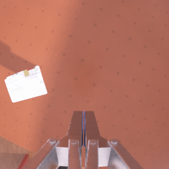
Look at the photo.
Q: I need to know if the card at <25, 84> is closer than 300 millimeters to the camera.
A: yes
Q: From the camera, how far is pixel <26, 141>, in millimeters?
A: 233 millimeters
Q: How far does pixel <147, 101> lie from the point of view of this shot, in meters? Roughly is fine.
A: 0.21 meters
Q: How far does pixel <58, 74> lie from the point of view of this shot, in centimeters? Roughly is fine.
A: 20 centimeters
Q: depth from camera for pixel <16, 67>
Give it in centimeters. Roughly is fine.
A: 20 centimeters
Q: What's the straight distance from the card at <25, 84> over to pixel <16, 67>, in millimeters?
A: 38 millimeters
